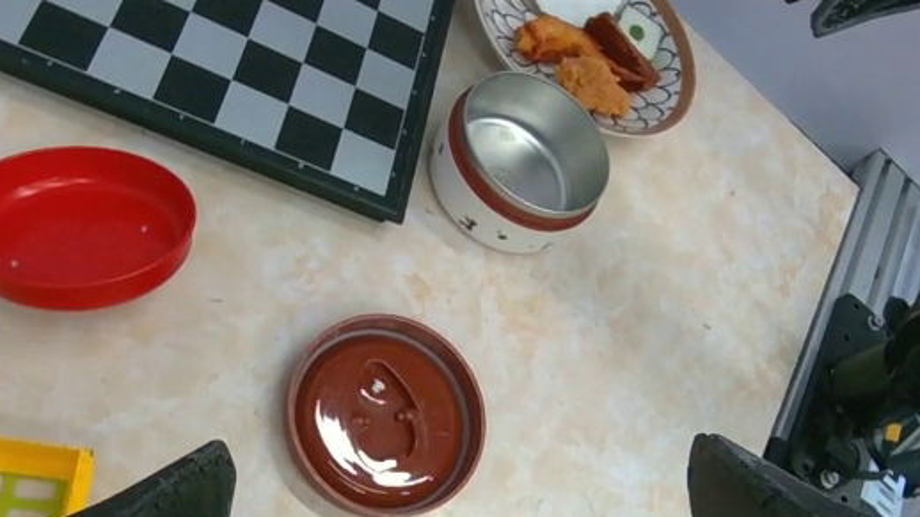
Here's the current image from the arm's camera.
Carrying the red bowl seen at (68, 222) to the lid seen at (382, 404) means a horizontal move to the right in the frame.
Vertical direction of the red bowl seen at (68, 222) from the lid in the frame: up
